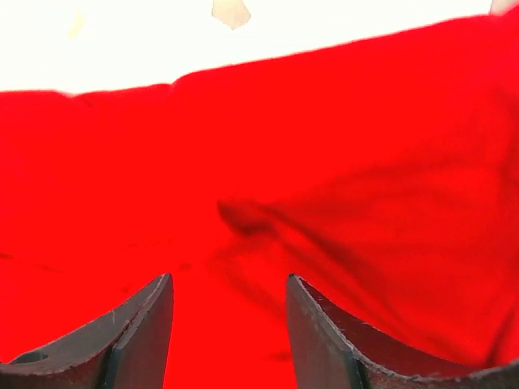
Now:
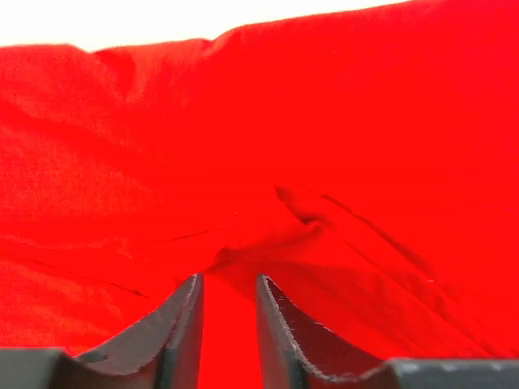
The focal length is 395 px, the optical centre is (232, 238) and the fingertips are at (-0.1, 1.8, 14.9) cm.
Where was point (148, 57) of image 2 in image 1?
[116, 100]
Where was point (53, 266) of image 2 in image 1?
[42, 266]
